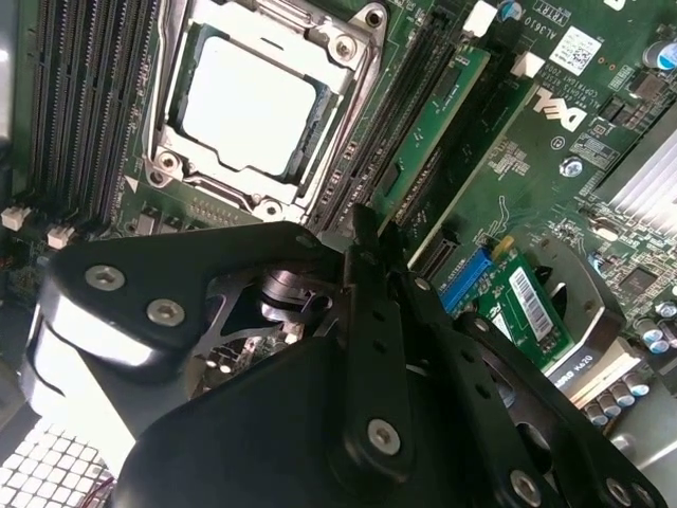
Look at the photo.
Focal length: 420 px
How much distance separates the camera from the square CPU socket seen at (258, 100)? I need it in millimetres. It's 154 millimetres away.
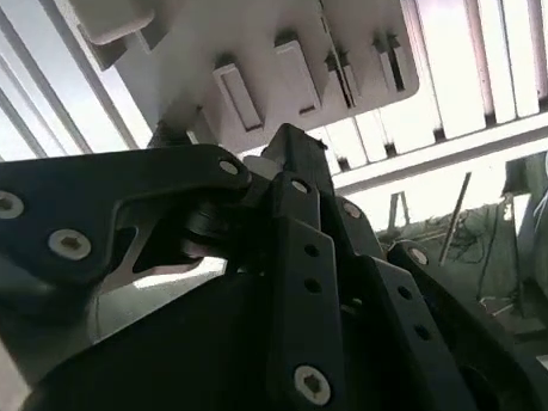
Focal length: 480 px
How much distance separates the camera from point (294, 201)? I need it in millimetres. It's 116 millimetres away.
